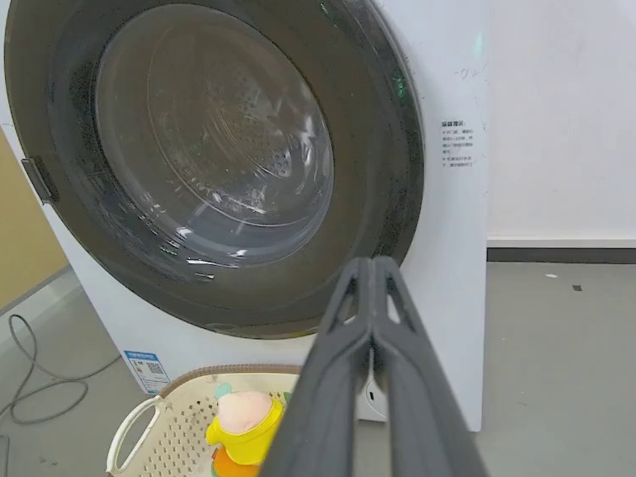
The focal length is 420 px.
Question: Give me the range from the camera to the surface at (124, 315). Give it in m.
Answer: 0.701 meters

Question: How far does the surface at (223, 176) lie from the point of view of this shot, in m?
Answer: 0.562 meters

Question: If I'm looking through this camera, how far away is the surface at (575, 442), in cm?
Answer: 57.2 centimeters

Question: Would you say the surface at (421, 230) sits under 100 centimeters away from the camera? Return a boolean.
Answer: true

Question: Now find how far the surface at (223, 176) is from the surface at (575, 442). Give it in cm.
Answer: 64.1 centimeters

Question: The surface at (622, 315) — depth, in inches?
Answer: 30.1 inches

